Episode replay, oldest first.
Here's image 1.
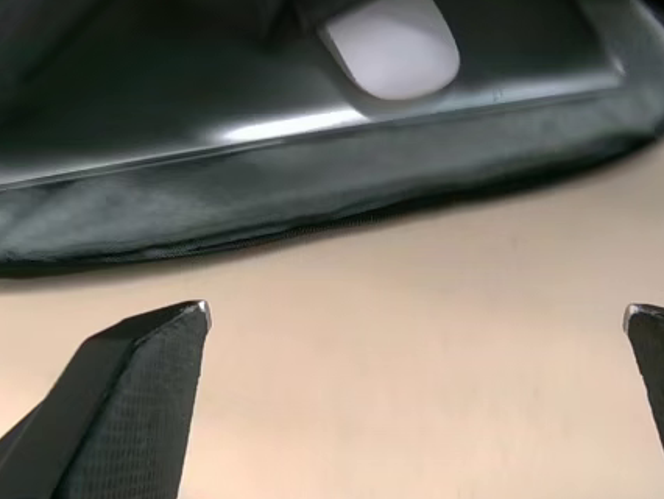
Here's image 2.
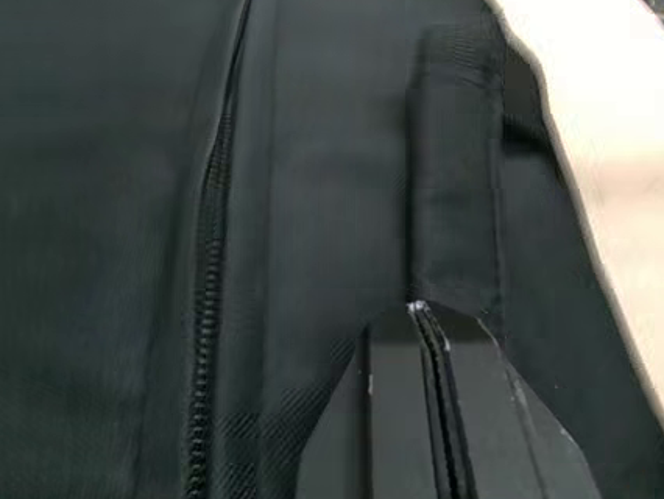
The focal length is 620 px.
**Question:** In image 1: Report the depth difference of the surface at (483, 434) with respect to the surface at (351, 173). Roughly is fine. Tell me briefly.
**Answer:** Estimated -5 cm.

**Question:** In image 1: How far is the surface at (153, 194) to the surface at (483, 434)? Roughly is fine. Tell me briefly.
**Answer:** Somewhere around 15 cm.

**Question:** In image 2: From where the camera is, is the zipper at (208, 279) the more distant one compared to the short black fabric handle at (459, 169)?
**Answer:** No.

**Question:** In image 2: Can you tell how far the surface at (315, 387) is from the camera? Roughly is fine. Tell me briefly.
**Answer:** Looks like 9 cm.

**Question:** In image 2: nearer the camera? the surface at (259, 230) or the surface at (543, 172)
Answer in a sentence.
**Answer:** The closer one is the surface at (259, 230).

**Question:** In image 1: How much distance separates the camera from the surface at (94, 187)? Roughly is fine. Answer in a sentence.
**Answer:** It's roughly 23 cm from the lens.

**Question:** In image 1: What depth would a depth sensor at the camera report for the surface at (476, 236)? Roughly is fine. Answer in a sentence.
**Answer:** I'd estimate 24 cm.

